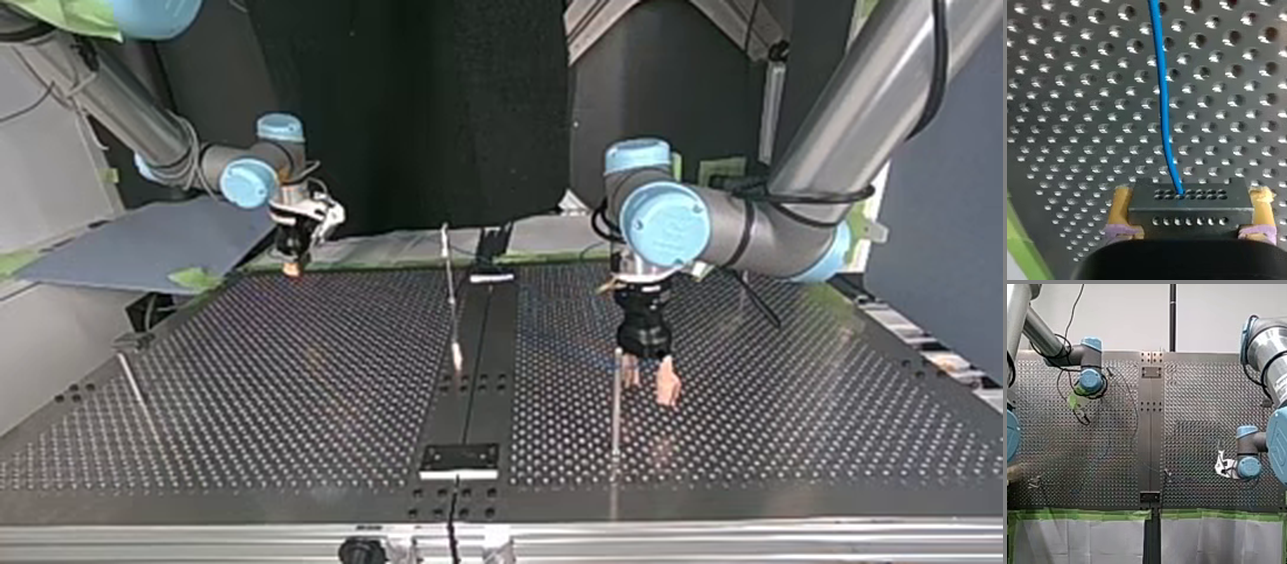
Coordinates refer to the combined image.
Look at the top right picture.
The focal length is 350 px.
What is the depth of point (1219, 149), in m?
0.250
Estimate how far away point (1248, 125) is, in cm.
23.2
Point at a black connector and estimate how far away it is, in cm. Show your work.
Position in the image: (1189, 212)
Edges: (1128, 207), (1252, 207)
Apparent size = 1252 - 1128 = 124 px
Physical size ≈ 4.0 cm
Depth = focal length * physical size / apparent size = 350 * 4.0 / 124 = 11.3 cm
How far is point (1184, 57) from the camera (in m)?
0.216
